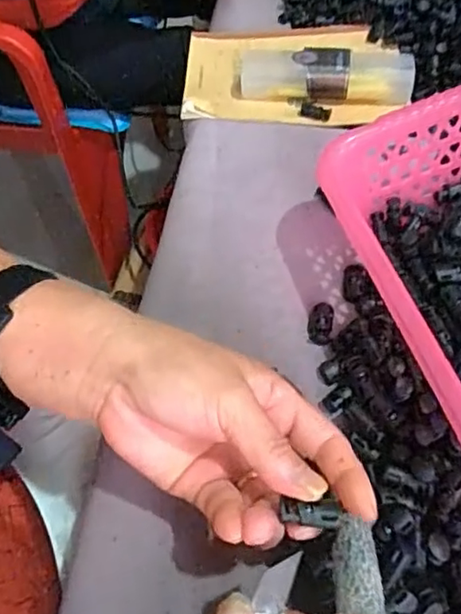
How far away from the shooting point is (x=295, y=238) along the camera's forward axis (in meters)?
0.452

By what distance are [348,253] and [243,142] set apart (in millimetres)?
145

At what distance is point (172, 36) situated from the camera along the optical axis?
0.780 meters

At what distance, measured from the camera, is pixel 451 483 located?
328mm

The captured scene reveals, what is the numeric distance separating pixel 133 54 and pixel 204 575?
67.6cm

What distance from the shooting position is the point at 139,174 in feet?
4.163

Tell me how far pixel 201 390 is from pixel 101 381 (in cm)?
5.0

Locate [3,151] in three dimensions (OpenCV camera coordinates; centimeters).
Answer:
(-34.6, -24.0, 89.6)

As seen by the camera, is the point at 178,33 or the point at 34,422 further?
the point at 178,33

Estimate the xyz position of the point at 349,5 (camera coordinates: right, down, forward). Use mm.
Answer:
(124, -318, 610)

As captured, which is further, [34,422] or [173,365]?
[34,422]

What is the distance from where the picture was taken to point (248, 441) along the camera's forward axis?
0.906 feet

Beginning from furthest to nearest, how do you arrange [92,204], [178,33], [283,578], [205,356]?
[92,204], [178,33], [205,356], [283,578]

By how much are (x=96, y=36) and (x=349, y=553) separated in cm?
72.8

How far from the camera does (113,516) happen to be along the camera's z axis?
1.118 feet

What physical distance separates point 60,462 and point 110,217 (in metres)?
0.563

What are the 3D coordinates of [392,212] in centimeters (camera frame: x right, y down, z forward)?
(11.4, -6.9, 42.7)

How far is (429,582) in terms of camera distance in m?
0.306

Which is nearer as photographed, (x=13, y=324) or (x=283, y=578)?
(x=283, y=578)

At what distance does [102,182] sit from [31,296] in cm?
62.7

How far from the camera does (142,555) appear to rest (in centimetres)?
33.1

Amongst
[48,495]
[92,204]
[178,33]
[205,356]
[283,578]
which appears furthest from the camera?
[92,204]

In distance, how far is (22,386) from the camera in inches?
12.01
